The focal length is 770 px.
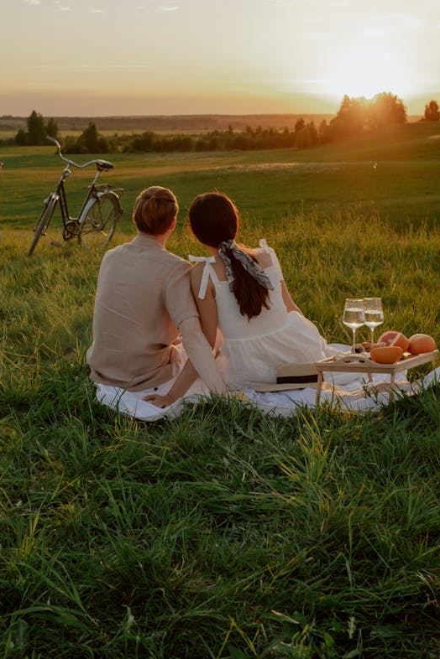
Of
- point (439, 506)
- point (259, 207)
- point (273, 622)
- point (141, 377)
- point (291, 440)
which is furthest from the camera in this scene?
point (259, 207)

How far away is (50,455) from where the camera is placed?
4288 mm

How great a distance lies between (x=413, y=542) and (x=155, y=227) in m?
2.52

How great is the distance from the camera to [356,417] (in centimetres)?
461

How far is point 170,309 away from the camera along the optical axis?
4.94 metres

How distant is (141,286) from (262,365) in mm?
942

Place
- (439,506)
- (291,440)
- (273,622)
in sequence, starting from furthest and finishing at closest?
(291,440) > (439,506) > (273,622)

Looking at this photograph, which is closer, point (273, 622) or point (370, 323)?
point (273, 622)

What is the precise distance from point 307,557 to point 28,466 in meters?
1.68

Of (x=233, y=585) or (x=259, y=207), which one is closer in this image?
(x=233, y=585)

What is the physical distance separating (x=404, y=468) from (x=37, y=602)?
6.45ft

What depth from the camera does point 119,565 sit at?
3.20 m

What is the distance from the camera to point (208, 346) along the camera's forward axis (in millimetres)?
4883

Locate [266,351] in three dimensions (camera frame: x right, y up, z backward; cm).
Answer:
(30, -14, -503)

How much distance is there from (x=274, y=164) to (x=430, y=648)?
132 feet

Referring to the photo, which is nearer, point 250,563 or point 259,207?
point 250,563

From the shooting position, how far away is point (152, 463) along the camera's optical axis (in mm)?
4151

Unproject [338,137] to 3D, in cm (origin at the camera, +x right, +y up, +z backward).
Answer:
(1060, 1712, -6805)

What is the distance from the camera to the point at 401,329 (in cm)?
632

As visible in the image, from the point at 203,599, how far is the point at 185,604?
0.08 m

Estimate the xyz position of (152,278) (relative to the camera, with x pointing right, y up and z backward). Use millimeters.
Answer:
(-440, 331, -4985)

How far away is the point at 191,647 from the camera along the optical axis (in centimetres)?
290

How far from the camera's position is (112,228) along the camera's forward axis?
11747 millimetres
